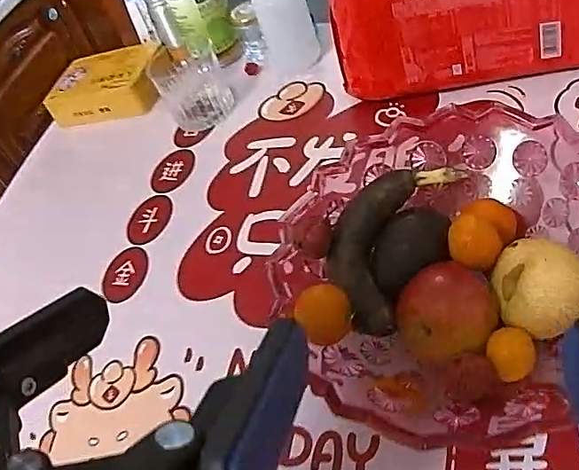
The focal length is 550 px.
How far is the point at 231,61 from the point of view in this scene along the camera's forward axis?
0.68 meters

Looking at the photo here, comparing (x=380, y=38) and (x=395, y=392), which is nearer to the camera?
(x=395, y=392)

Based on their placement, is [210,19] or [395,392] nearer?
[395,392]

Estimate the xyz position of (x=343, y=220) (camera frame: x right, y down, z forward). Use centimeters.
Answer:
(3.9, -1.0, 38.8)

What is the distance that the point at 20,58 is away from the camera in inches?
56.65

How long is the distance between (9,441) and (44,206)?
1.957 ft

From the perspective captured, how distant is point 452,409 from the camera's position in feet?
0.99

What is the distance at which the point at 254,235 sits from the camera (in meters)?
0.49

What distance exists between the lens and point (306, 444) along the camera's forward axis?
36.3 cm

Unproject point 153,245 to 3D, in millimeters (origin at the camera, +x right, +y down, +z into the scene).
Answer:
(-136, 12, 530)

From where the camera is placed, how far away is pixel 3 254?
0.61m

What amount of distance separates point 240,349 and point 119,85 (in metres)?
0.41

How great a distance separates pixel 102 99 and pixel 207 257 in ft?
1.06

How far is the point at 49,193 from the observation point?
25.76 inches

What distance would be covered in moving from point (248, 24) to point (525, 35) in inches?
13.28

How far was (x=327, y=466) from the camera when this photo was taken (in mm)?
348

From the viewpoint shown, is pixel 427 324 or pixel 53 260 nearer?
pixel 427 324

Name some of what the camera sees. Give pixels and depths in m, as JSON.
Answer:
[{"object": "yellow pear", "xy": [543, 286], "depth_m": 0.301}, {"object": "red apple", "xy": [446, 309], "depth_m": 0.325}, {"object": "avocado", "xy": [410, 246], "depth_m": 0.366}, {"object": "yellow box", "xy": [105, 87], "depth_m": 0.676}, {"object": "dark banana", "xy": [366, 238], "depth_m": 0.378}]
